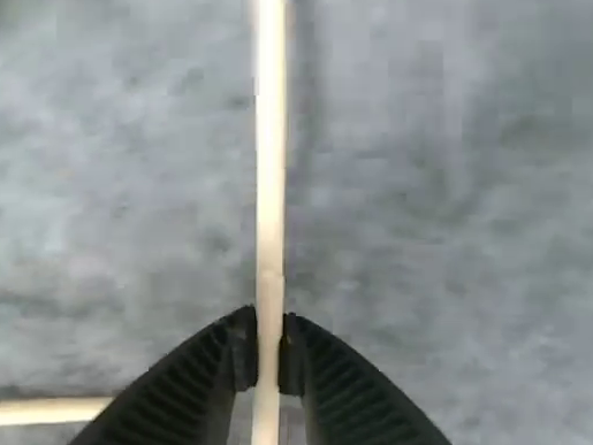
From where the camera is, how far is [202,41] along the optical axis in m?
0.115

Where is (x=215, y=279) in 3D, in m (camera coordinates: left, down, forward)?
(0.020, 0.014, 0.129)

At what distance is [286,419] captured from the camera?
0.455 ft

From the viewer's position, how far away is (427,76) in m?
0.120

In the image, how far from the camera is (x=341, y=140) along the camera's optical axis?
0.402ft

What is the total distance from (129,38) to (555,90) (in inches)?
3.79

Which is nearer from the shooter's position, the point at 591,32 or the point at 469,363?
the point at 591,32

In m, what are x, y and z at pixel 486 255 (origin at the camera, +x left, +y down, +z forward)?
(-0.048, 0.008, 0.133)

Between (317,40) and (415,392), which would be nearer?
(317,40)

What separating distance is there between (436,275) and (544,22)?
63 mm

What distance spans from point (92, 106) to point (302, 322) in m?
0.068

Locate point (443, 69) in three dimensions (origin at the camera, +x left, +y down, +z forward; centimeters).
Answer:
(-3.3, -3.4, 11.9)

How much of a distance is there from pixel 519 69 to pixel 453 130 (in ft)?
0.064

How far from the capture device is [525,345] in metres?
0.141

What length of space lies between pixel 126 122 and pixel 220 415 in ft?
0.219

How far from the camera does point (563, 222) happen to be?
0.434 feet

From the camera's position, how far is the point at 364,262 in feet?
0.430

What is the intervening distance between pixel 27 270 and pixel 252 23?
0.077 metres

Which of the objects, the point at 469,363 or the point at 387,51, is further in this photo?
the point at 469,363

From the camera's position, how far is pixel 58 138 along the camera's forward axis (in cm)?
11.7

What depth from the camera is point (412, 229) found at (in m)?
0.130
